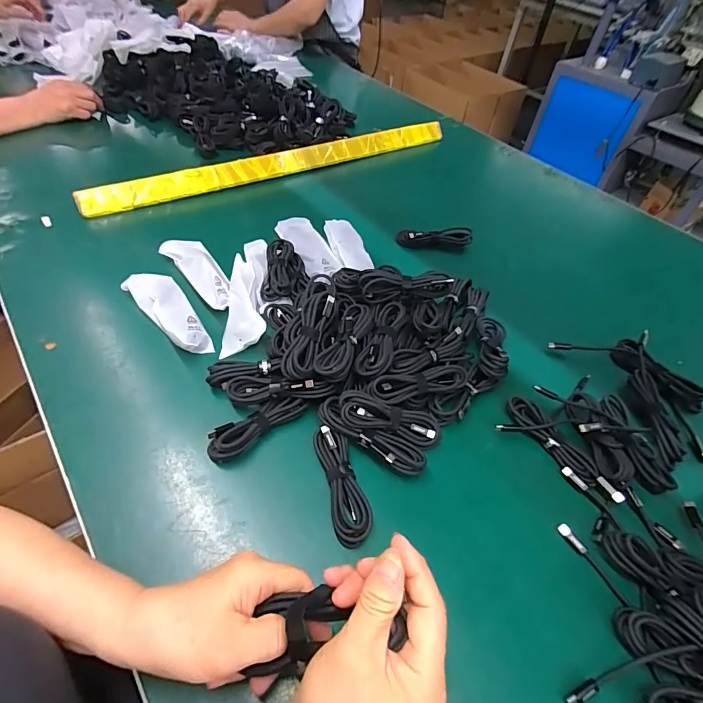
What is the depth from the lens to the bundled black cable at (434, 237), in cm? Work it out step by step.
Opposite edges: (396, 242), (472, 237)
True span across the line of sight ≈ 12.5 cm
Span in pixels = √((472 − 396)² + (242 − 237)²) = 76 px
Focal length ≈ 400 px
Depth = focal length × true span / span in pixels = 400 × 12.5 / 76 = 65.8 cm
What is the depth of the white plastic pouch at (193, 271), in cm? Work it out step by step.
Opposite edges: (166, 240), (228, 306)
True span across the line of sight ≈ 12.3 cm
Span in pixels = √((228 − 166)² + (306 − 240)²) = 91 px
Depth = focal length × true span / span in pixels = 400 × 12.3 / 91 = 54.1 cm
